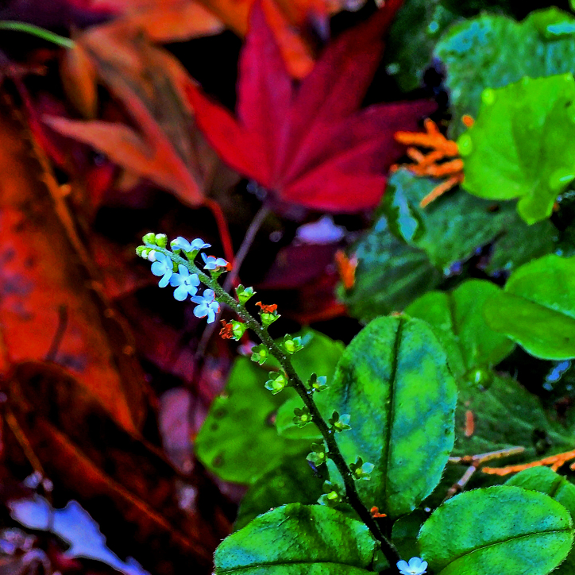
### How wide does the dark red maple leaf seen at column 312, row 118 measure?
2.3 inches

### Longest visible extent of the green vine stem seen at column 302, row 395?
2.8 inches

### I'm curious how long the green leaf seen at column 396, row 410 is.
1.5 inches

### Could you tell me the width of the green leaf seen at column 396, row 410?
0.9 inches

### Which one is closer up, the orange fallen leaf seen at column 53, row 279 or the green vine stem seen at column 302, row 395?
the green vine stem

### If you measured straight from the dark red maple leaf seen at column 312, row 118 to the orange fallen leaf seen at column 53, row 279 with a ruler, what would you get?
3.3 inches

### How much is the distance from the leaf with dark spots seen at column 115, row 476 to the green vine stem seen at column 302, row 395?
3.5 inches

